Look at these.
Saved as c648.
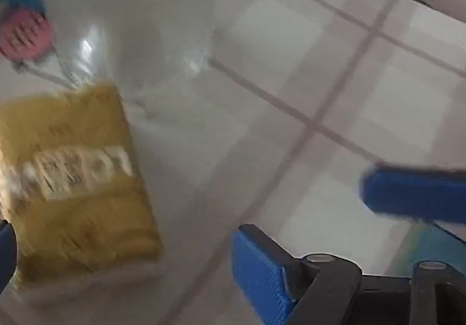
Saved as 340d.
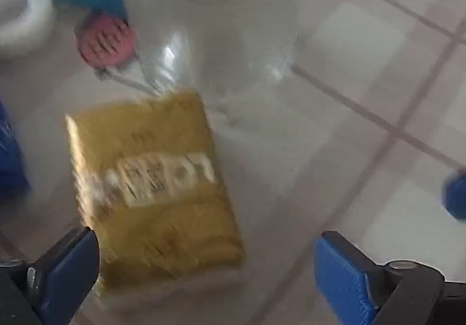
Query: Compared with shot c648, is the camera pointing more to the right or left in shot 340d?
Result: left
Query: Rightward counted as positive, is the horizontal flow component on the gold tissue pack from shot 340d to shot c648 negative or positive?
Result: negative
